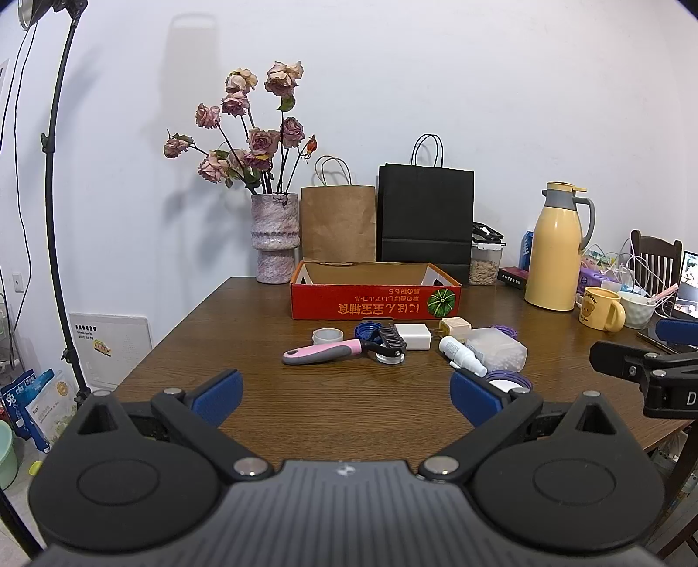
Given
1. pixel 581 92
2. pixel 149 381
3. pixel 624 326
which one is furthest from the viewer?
pixel 581 92

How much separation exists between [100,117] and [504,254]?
1472mm

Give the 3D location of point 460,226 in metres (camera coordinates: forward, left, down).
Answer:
(0.828, -0.304, -0.173)

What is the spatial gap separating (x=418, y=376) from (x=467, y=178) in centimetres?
60.8

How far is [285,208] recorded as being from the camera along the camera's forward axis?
798 mm

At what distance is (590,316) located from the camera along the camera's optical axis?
22.25 inches

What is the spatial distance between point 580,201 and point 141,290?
4.335 feet

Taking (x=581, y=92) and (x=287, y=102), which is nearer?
(x=287, y=102)

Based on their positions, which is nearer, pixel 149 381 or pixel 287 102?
pixel 149 381

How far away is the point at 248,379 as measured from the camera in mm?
402

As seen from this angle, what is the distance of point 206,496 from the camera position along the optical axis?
1.70 inches

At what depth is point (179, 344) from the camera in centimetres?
48.3

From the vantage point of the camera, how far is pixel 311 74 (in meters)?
0.796

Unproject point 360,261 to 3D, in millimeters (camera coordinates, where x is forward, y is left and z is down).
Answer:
(875, -35, -80)

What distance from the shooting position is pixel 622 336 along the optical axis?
514 mm

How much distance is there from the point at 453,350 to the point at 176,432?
426mm

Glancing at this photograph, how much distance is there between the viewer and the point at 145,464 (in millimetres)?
48

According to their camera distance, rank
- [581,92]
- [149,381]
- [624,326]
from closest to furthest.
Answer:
[149,381]
[624,326]
[581,92]

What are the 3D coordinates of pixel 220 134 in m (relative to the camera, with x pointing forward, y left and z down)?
(0.832, 0.375, -0.464)

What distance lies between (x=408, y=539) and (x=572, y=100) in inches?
53.19

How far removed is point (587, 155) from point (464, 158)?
0.544 metres

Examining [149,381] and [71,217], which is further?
[71,217]

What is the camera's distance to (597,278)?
26.12 inches
